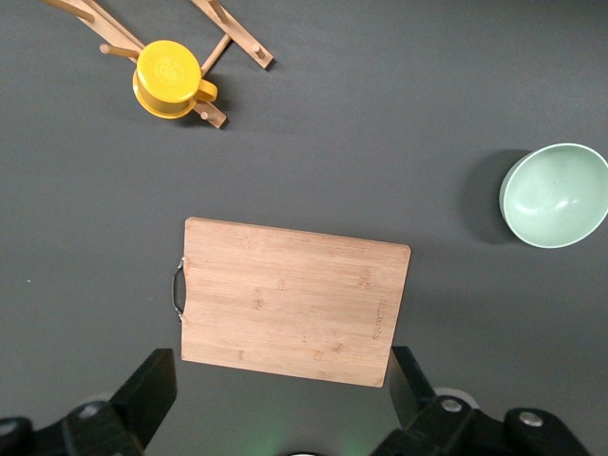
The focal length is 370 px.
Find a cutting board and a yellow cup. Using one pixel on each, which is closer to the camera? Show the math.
Cutting board: at (283, 301), depth ~ 56.3 cm
Yellow cup: at (169, 85), depth ~ 40.1 cm
Comparison: 40.1 < 56.3
Closer: yellow cup
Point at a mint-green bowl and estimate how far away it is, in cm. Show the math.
Location: (554, 192)
Edges: (553, 145), (553, 247)
Apparent size = 247 - 145 = 102 px
True size ~ 13.3 cm
Depth = focal length * true size / apparent size = 370 * 13.3 / 102 = 48.2 cm
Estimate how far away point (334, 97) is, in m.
0.497
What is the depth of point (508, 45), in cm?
47.1
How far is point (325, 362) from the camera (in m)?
0.585
